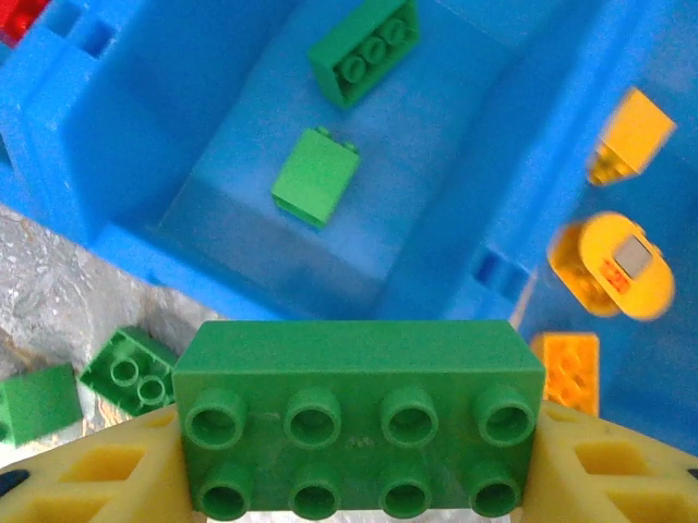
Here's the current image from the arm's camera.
Question: need distance the point at <312, 484> to the big green brick at <358, 386>
Round it.
Answer: 2 cm

Question: Distance between the point at <129, 320> and the point at <424, 97> please
Round it.
Answer: 21 cm

Question: In terms of depth, which comes first from the camera: the point at <129, 320> or the big green brick at <358, 386>?
Answer: The big green brick at <358, 386>

Question: The point at <87, 29> — depth? Round it.
Answer: 13 cm

Question: Does the point at <52, 158> lie beyond 30 cm of the camera?
Answer: No

Question: Find the depth of the point at <407, 40>. Round it.
Answer: 24 cm

Question: Along the camera's depth axis, how much farther is the point at <424, 97> than the point at <312, 484>? Round it.
Answer: 18 cm

